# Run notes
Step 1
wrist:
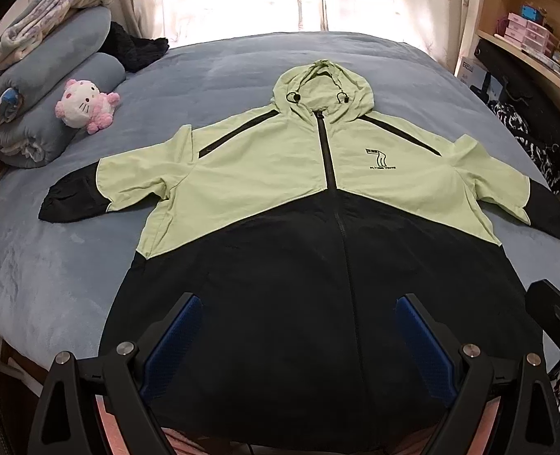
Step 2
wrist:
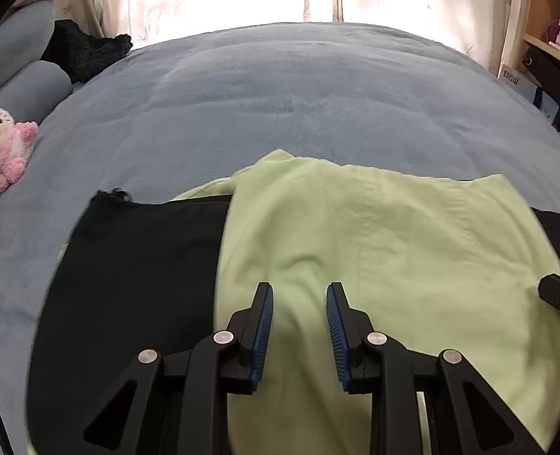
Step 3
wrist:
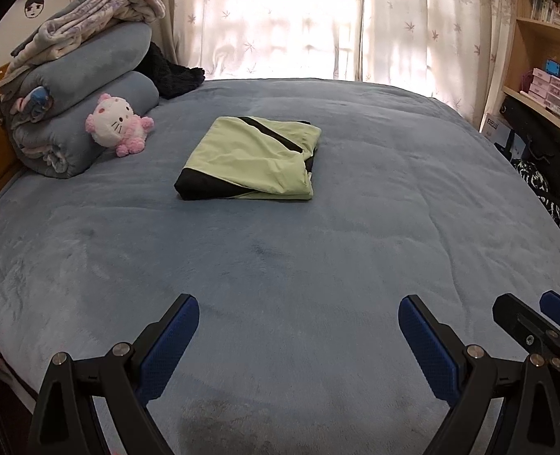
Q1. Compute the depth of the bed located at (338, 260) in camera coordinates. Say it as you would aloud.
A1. fourteen inches

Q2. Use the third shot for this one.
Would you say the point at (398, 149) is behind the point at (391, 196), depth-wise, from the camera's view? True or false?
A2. true

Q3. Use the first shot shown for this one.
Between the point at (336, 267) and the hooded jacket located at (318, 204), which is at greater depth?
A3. the hooded jacket located at (318, 204)

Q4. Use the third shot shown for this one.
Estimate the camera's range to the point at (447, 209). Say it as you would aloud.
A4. eighteen inches

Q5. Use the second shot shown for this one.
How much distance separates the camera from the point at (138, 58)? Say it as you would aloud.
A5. twenty-two inches

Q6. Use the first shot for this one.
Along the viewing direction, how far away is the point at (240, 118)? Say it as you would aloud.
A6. twenty-one inches

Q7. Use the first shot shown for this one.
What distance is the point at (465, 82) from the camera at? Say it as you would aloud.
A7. thirty-eight inches

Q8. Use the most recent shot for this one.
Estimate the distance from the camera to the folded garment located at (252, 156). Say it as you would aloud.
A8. twenty-one inches

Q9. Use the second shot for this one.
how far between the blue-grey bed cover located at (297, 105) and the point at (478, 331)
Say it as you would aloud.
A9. twelve inches

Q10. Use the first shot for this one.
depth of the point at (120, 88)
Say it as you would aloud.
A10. thirty inches

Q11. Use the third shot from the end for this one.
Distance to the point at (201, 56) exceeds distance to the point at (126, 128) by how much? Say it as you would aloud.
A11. eleven inches

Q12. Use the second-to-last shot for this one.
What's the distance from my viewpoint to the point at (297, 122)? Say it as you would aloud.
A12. eleven inches

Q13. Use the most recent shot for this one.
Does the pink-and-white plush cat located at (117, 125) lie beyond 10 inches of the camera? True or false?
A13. true

